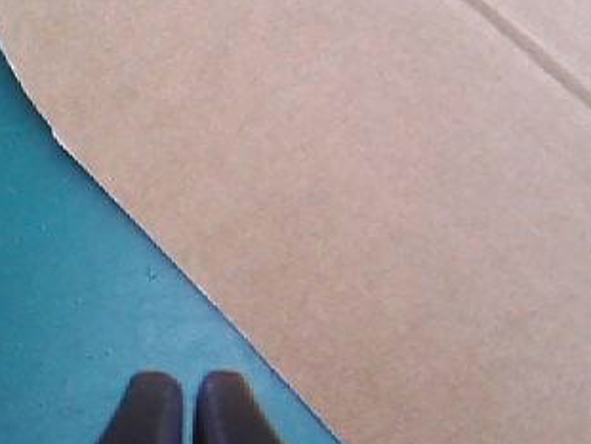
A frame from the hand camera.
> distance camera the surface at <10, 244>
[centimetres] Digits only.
24.8
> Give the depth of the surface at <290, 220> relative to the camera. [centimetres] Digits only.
25.0
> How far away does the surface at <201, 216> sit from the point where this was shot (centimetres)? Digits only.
25.0
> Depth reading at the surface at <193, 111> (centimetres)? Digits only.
25.7
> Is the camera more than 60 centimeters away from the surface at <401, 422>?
no
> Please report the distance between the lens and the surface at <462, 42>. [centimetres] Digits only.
26.0
